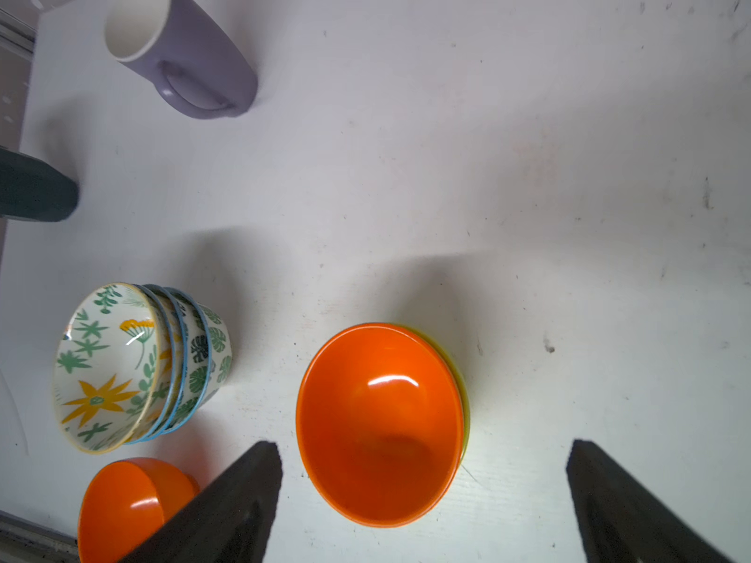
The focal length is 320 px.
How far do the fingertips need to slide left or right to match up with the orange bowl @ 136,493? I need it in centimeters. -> left by 27.9
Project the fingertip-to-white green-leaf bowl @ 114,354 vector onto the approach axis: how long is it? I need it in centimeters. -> 15.9
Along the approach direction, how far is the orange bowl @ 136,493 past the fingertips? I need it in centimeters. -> 12.1
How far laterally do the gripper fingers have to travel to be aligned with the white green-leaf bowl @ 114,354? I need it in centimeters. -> left by 27.8
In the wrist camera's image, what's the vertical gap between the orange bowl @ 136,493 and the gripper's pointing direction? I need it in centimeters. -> down by 22.2
